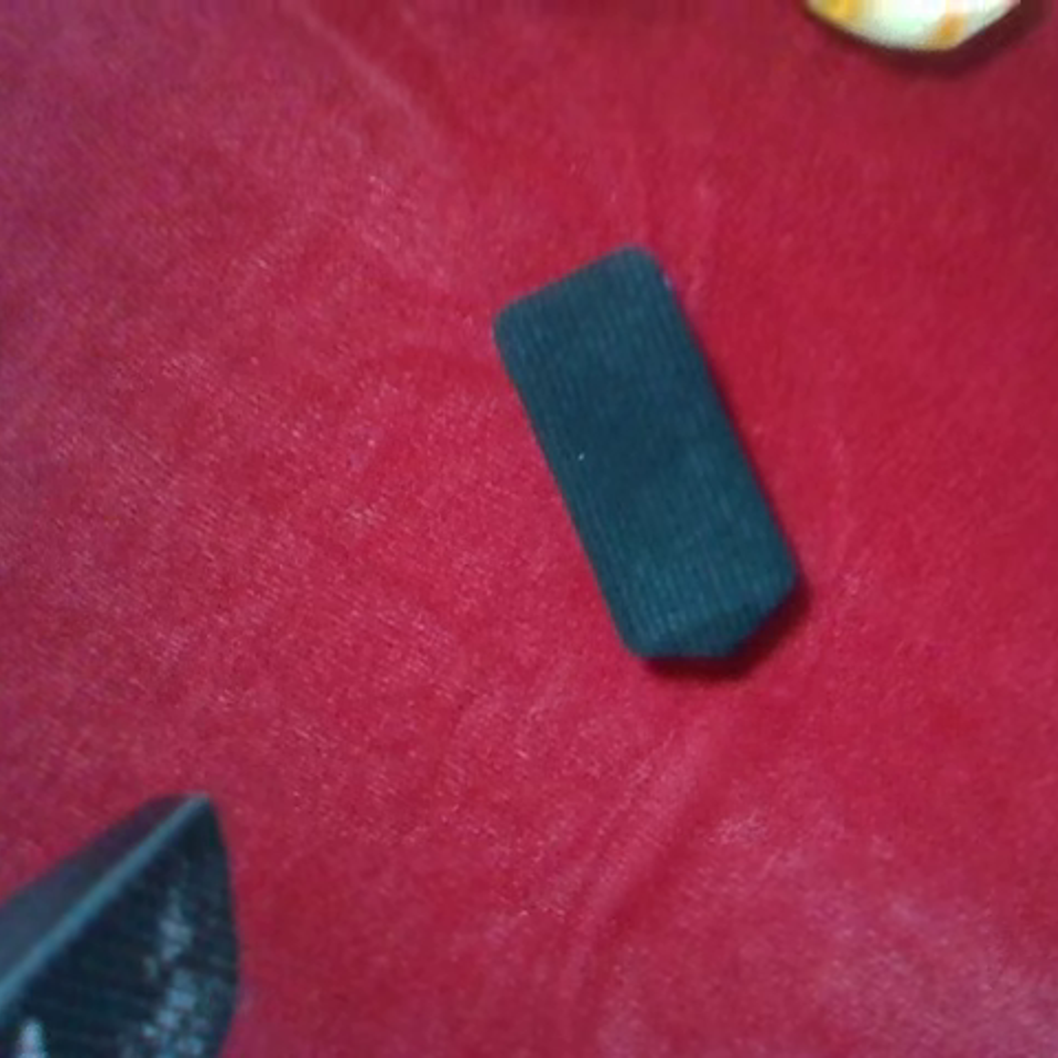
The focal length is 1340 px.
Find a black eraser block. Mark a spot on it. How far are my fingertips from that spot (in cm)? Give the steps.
Where the fingertips would meet: pixel (735, 864), depth ≈ 12.0 cm
Black eraser block: pixel (675, 527), depth ≈ 38.8 cm
Forward = object depth - fingertip depth = 38.8 - 12.0 = 26.8 cm
Right of the fingertips ≈ -1.2 cm
Down from the fingertips ≈ -3.1 cm
Total distance = √(forward² + right² + down²) = √(26.8² + (-1.2)² + (-3.1)²) = 27.0 cm
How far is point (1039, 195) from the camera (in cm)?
41.6
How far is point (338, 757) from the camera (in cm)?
41.7
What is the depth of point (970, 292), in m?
0.416
